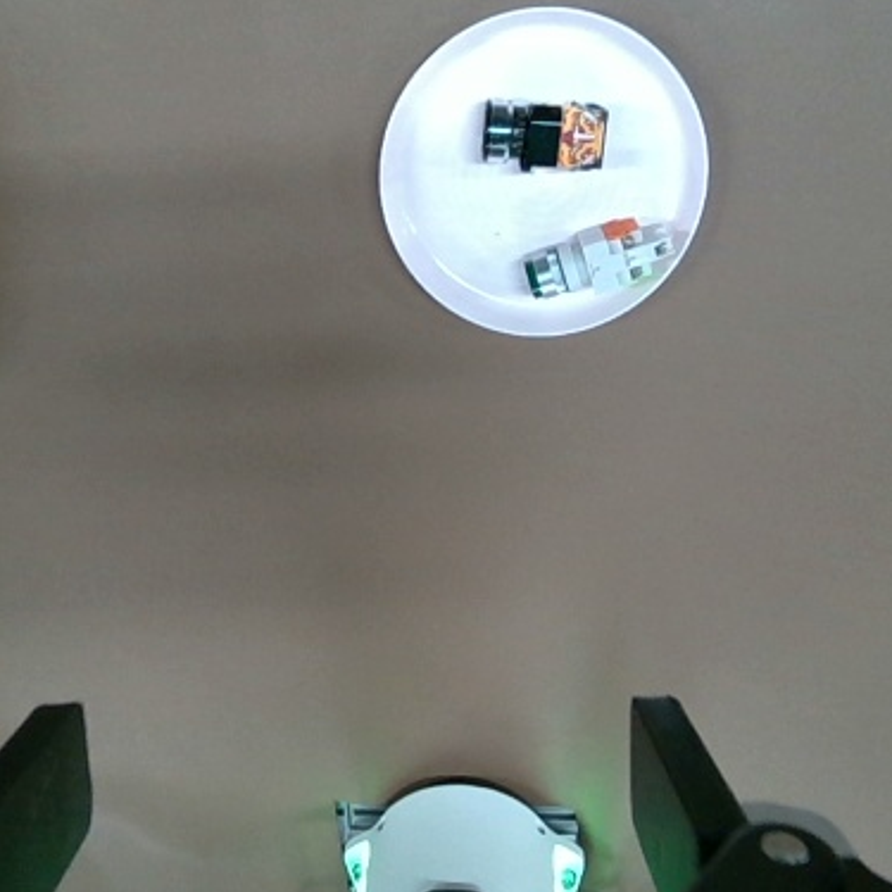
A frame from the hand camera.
Question: What's the horizontal offset of the switch at (545, 132) from the tool tip in this view?
Answer: Right: 8.3 centimetres.

Question: Would the hand remain short of the switch at (545, 132) following a 20 centimetres forward move along its axis?
Answer: Yes.

Question: I'm the arm. In my wrist camera, how far is the switch at (545, 132) above or below where I'm pointing?
Answer: Up: 15.5 centimetres.

